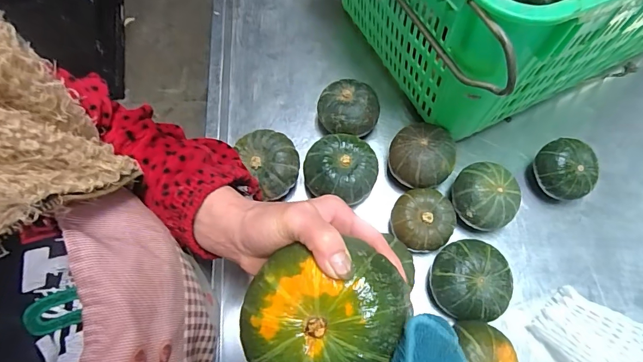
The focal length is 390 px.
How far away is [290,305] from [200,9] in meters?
2.21

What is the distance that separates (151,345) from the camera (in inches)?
10.26

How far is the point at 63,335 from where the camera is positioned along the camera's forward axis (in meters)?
0.25

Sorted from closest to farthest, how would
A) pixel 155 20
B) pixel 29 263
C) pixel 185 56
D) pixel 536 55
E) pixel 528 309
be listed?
pixel 29 263
pixel 536 55
pixel 528 309
pixel 185 56
pixel 155 20

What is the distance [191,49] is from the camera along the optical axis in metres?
1.90

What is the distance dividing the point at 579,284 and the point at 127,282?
552mm

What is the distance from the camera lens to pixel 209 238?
0.32 metres

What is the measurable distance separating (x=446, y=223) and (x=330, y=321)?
0.30 m

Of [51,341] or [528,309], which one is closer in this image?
[51,341]

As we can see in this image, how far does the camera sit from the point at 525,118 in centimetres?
64.5

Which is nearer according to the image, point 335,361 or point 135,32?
point 335,361

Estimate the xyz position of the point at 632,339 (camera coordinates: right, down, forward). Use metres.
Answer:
(0.373, 0.190, 0.441)

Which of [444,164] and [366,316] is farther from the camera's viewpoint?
[444,164]

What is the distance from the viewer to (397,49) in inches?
22.64

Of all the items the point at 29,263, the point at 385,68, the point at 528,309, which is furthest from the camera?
the point at 385,68

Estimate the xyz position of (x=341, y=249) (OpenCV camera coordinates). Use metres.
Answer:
(0.014, 0.044, 0.251)

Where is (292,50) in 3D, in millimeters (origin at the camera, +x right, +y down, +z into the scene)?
(-50, -234, 696)

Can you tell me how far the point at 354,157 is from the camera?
537 millimetres

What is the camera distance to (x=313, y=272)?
10.17 inches

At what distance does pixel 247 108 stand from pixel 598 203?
0.58 metres

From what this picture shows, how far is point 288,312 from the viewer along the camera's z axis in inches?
10.10

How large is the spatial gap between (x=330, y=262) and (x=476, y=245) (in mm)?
304

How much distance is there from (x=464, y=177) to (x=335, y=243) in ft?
1.10
